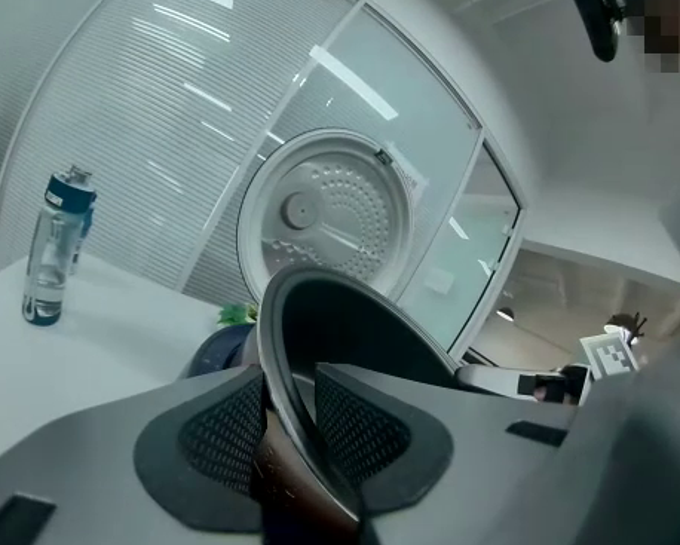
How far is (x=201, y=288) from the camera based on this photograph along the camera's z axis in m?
0.849

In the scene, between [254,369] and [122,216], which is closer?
[254,369]

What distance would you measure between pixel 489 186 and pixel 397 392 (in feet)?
6.645

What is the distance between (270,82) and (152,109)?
0.508 metres

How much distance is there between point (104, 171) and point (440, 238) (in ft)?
5.760

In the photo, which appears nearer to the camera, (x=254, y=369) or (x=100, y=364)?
(x=254, y=369)

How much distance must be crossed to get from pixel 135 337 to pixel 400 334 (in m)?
0.454

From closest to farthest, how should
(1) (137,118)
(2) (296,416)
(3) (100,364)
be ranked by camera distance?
(2) (296,416) → (3) (100,364) → (1) (137,118)

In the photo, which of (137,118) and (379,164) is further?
(137,118)

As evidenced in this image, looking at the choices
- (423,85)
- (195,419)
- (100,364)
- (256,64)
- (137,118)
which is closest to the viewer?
(195,419)

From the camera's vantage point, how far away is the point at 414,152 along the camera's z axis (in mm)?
1133

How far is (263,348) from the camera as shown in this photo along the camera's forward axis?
0.352ft

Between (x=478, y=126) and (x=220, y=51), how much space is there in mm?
1628

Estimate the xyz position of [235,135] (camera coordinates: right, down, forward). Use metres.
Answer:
(-0.398, -0.548, 0.729)

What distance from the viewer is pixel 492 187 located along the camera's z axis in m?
1.616

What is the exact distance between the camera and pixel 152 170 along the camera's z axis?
61.9 cm

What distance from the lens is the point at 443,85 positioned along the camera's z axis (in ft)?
3.643

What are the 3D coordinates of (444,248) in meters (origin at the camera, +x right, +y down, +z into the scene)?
(0.718, -0.153, 1.515)

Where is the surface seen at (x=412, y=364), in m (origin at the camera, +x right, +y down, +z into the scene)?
(0.071, 0.089, 0.214)

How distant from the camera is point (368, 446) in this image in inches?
3.05

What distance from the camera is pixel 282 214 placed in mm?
242

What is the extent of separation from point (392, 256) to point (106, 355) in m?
0.500

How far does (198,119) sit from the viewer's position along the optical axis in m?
0.643
